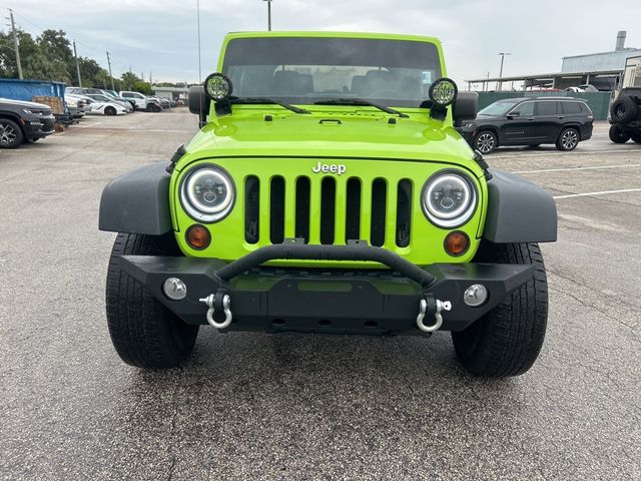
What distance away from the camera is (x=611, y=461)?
2236mm

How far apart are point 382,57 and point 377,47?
0.10m

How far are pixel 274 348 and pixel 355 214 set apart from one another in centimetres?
127

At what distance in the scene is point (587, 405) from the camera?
2.67m

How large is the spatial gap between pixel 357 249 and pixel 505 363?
1.20m

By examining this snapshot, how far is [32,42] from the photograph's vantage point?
65938 mm

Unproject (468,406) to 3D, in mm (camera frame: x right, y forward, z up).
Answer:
(766, 2646, -859)

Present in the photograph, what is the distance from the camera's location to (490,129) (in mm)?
14523

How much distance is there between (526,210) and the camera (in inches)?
89.4

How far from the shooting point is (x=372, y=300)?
2119 millimetres

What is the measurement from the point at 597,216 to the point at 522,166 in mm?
5243

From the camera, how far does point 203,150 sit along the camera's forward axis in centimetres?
230

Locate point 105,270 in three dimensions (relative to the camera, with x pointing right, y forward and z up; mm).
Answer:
(-1921, 4566, -264)

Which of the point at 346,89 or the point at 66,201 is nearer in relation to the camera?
the point at 346,89

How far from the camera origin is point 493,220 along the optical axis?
227cm

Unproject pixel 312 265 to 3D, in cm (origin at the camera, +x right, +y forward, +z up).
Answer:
(-3, 233, -11)

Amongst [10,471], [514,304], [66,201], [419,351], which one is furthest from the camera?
[66,201]

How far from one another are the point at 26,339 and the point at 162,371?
1031 mm

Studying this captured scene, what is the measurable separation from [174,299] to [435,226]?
1171mm

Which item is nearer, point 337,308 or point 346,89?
point 337,308

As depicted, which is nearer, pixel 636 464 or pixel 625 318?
pixel 636 464

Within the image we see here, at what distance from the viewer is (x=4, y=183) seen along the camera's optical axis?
29.0ft

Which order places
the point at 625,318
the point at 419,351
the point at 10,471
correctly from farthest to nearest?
1. the point at 625,318
2. the point at 419,351
3. the point at 10,471
